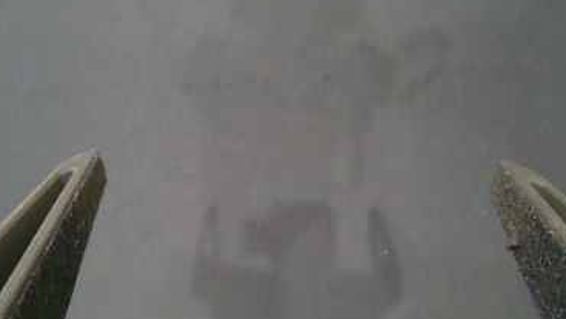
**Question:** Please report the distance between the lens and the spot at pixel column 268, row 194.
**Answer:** ~13 in

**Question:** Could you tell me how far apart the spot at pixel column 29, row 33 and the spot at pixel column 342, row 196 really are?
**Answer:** ~10 in

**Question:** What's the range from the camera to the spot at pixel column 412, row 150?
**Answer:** ~13 in

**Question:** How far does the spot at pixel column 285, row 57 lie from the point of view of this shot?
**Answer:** ~13 in

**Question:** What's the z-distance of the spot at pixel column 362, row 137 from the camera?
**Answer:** ~13 in

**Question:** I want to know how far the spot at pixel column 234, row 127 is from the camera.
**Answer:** ~13 in

